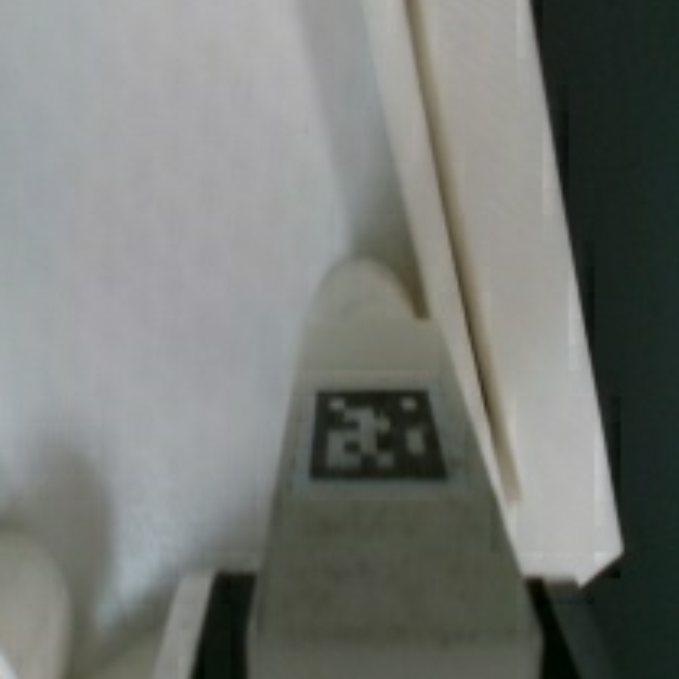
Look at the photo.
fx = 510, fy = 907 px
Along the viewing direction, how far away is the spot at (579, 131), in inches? 5.4in.
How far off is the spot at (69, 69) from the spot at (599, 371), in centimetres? 15.1cm.
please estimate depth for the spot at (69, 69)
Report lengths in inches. 5.2in.
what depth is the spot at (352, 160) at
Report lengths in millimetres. 136mm.
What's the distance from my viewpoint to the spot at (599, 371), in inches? 5.8in.
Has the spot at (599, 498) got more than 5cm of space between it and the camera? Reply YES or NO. YES.
